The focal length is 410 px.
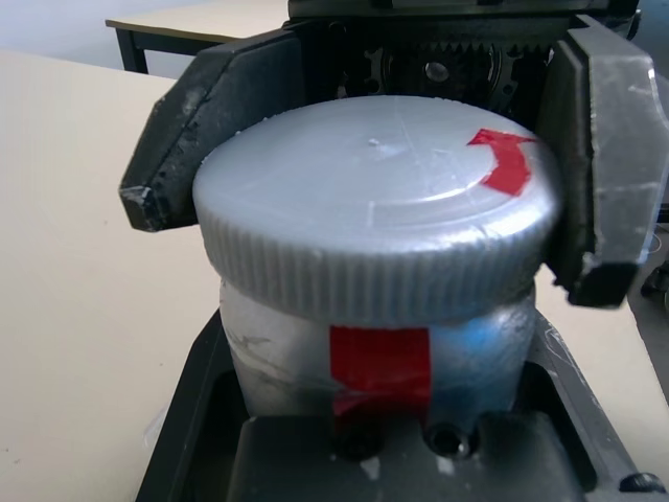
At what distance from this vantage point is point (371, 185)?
65 millimetres

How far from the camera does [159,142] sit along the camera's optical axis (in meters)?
0.077

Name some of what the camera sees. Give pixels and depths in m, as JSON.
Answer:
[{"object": "silvery bottle", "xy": [377, 351], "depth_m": 0.063}]

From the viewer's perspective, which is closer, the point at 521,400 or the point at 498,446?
the point at 498,446

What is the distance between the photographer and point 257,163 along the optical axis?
7.3cm

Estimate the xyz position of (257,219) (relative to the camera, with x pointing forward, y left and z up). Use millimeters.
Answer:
(61, 12, 5)

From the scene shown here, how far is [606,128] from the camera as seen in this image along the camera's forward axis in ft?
0.201

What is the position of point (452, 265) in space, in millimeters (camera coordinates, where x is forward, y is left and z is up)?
(56, -15, -2)

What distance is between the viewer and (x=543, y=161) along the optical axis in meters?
0.069

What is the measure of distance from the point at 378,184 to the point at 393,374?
0.098ft

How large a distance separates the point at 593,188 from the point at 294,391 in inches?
2.18

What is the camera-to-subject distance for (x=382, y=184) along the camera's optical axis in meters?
0.065

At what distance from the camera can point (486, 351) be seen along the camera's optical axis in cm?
6.7

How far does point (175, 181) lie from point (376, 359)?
0.049m

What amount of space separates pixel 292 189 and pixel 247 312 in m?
0.022

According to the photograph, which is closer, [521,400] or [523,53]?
[521,400]

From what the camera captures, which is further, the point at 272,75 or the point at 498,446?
the point at 272,75

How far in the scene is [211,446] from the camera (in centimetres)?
7.5
